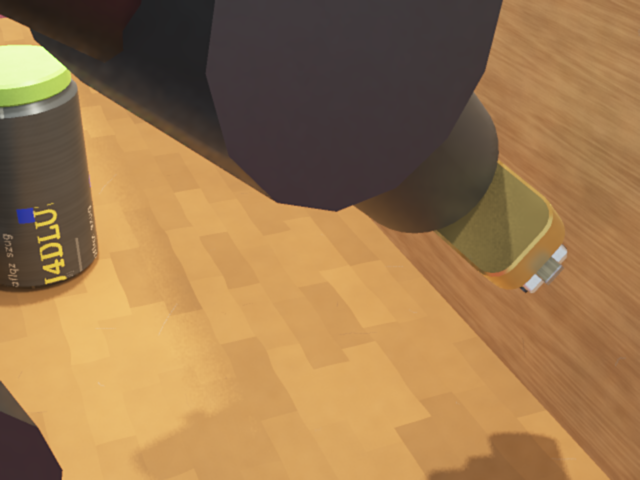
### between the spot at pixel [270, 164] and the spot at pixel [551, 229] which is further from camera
It would be the spot at pixel [551, 229].

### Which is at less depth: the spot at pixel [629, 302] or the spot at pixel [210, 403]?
Should be the spot at pixel [629, 302].

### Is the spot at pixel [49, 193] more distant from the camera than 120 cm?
No.

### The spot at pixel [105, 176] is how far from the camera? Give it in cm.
79.5 cm, roughly.

